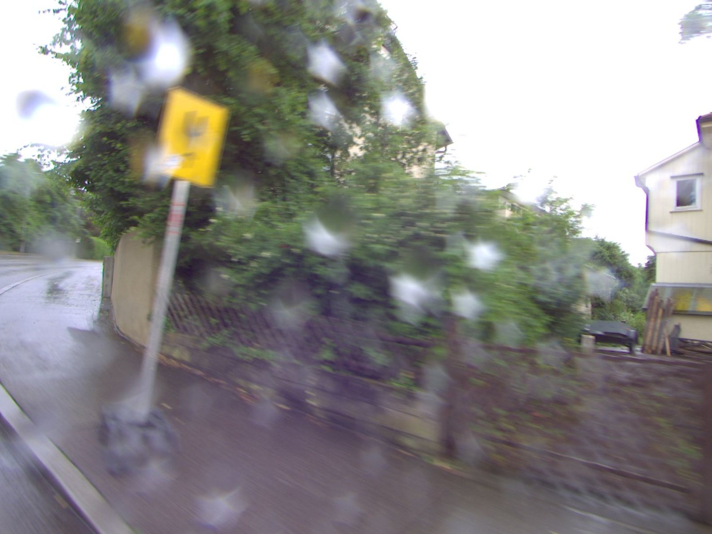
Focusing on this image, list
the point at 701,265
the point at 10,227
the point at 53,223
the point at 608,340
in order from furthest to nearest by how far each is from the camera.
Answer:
the point at 53,223, the point at 10,227, the point at 701,265, the point at 608,340

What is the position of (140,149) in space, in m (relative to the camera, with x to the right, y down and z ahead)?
(-3.52, -1.85, 7.27)

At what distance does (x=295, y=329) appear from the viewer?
5.25 meters

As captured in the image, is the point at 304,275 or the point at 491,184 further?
the point at 304,275

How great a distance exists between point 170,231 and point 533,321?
572cm

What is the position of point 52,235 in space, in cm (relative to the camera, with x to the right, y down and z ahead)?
(-3488, -347, 5093)

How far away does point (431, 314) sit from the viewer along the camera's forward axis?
4.88 meters

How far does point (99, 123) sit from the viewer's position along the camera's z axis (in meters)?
7.15

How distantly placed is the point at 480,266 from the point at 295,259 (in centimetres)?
227

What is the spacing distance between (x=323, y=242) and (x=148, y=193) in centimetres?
309

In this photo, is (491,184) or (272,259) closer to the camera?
(491,184)

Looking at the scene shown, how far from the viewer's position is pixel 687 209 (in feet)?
48.2

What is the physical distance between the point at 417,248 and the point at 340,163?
4.65 feet

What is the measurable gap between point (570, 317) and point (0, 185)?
163 feet

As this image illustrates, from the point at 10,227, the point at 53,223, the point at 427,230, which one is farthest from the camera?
the point at 53,223

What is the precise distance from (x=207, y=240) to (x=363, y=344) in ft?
9.23

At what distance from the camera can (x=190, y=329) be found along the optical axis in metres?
6.47

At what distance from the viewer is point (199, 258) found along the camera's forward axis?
6839 mm

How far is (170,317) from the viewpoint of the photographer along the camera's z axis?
6769 millimetres

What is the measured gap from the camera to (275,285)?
590cm

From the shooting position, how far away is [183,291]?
7326 millimetres

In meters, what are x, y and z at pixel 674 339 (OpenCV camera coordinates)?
(9.50, 2.08, 12.93)

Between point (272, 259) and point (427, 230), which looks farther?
point (272, 259)
